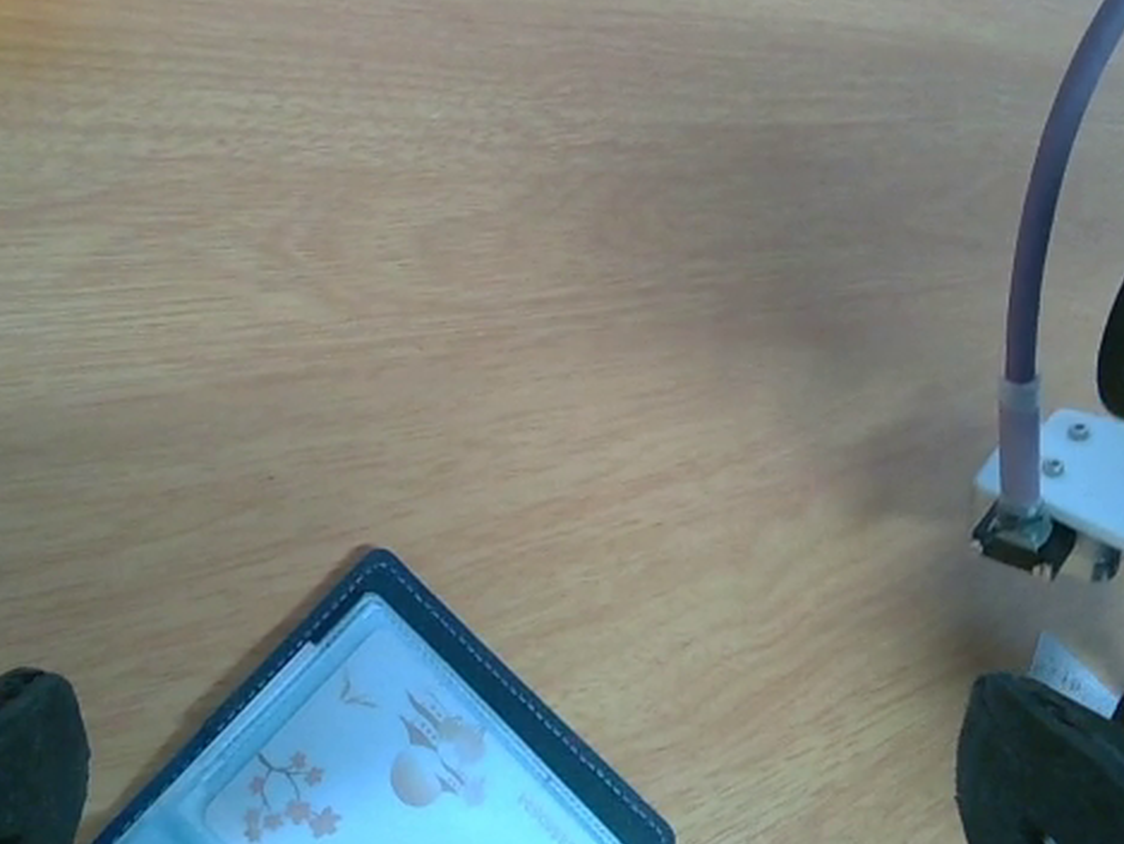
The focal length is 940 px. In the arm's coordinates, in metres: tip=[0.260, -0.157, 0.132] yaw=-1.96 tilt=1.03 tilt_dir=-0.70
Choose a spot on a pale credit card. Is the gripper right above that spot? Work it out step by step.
Pale credit card: at (391, 816)
Spot straight below the gripper: (257, 810)
Offset right in the image ≈ 0.028 m
Offset up in the image ≈ 0.001 m
Image right, in the arm's axes = (cos(yaw), sin(yaw)) = (cos(-1.96), sin(-1.96)) = (-0.379, -0.925)
Image up, in the arm's axes = (-sin(yaw), cos(yaw)) = (0.925, -0.379)
Move = offset right × image right + offset up × image up = 0.028 × (-0.379, -0.925) + 0.001 × (0.925, -0.379) = (-0.010, -0.026) m
Target = tip + move = (0.260, -0.157) + (-0.010, -0.026) = (0.250, -0.183) m
Distance to move = √((-0.010)² + (-0.026)²) = 0.028 m
Lined up (within 0.02 m)? 0.028 ≥ 0.02, so no
